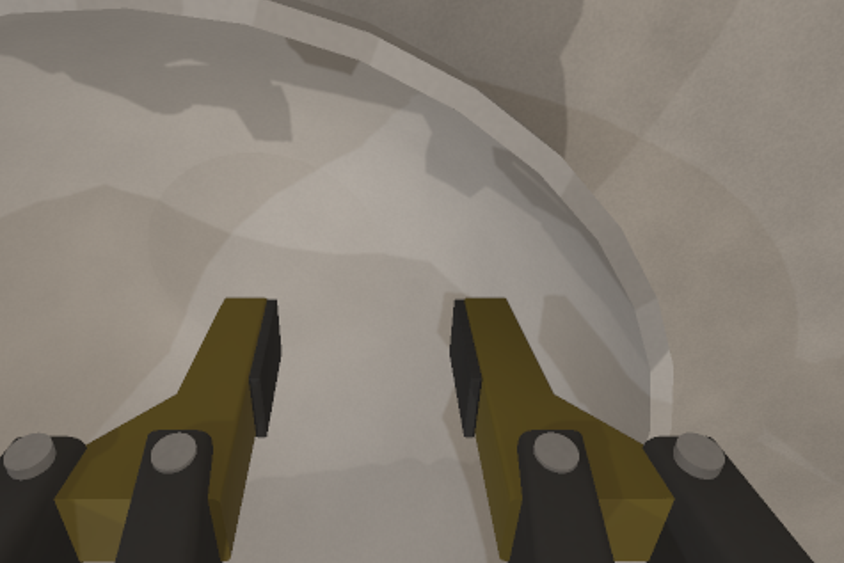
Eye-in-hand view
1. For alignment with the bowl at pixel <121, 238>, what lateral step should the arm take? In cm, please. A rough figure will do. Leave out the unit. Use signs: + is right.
-6
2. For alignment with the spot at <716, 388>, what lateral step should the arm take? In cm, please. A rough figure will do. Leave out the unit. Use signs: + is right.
10
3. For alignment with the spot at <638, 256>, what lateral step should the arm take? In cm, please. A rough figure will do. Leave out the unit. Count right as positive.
7
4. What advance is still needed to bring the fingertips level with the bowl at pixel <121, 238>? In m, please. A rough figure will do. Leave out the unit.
0.05
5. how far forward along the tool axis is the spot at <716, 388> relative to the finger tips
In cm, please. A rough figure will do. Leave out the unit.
4
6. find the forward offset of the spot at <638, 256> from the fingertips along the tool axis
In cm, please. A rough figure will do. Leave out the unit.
5
